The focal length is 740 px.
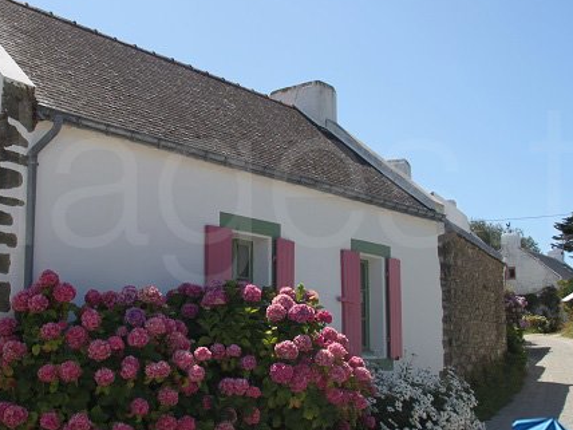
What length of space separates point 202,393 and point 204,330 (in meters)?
0.78

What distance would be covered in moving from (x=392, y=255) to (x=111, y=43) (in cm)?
553

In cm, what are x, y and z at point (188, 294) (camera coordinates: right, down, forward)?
(-100, 80, 751)

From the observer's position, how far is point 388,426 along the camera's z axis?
8567mm

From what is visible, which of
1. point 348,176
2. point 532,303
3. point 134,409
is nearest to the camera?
point 134,409

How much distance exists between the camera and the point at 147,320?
20.9 ft

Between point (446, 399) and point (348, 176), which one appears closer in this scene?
point (446, 399)

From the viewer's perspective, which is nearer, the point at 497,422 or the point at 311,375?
the point at 311,375

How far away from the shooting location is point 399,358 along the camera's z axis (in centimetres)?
1147

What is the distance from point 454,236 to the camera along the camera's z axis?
13864 mm

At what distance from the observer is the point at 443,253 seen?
1318cm

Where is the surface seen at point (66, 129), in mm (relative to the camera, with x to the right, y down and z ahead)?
(-2210, -860, 7336)

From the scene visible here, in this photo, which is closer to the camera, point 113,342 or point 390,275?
point 113,342

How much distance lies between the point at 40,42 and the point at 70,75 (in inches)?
40.4

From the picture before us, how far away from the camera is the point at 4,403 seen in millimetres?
5753

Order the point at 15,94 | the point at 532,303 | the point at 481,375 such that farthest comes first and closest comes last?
the point at 532,303
the point at 481,375
the point at 15,94

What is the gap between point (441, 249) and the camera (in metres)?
13.1

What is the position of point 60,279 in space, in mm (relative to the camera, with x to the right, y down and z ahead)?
(-2172, 618, 7054)

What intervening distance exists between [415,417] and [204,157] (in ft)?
13.0

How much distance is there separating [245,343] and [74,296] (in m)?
1.62

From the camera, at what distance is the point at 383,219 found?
11.8m

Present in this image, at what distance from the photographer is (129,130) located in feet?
25.3

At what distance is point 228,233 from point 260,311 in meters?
1.74
